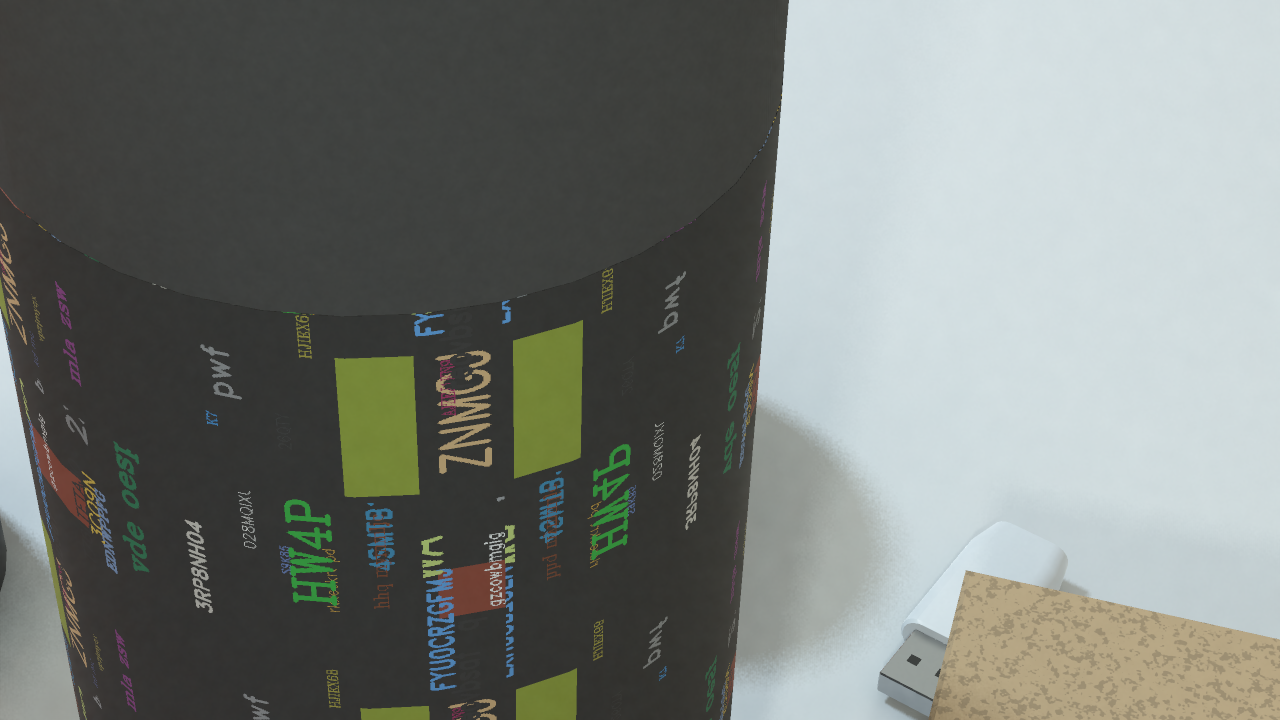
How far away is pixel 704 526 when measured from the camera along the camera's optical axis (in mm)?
278

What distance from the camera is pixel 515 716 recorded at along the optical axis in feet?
0.896

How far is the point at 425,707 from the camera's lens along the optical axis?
26.8 centimetres

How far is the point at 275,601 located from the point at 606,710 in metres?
0.045

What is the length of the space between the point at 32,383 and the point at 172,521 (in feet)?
0.075

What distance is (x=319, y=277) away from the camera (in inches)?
8.91

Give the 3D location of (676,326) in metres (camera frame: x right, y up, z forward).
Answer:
(0.004, 0.003, 0.249)

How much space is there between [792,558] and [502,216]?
0.206 m

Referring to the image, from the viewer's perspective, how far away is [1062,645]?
333 mm

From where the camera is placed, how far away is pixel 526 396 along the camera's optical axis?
0.792 feet

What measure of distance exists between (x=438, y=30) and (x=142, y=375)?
5.5cm

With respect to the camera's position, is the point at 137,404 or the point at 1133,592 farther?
the point at 1133,592

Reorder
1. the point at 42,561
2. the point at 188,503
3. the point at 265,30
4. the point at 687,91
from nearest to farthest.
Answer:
the point at 265,30, the point at 687,91, the point at 188,503, the point at 42,561

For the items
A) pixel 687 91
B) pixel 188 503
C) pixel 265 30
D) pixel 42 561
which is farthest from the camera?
pixel 42 561

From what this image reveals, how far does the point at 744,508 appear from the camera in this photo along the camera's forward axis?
295 millimetres

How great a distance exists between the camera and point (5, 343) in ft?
1.501

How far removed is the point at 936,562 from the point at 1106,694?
97mm

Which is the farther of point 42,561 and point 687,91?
point 42,561

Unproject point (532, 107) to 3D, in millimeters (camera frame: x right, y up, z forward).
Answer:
(-10, 23, 218)

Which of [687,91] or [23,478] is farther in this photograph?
[23,478]

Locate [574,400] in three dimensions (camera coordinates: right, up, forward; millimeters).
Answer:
(-7, -4, 245)

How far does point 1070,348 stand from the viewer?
465 mm

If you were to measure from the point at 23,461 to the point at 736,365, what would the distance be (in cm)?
20.6
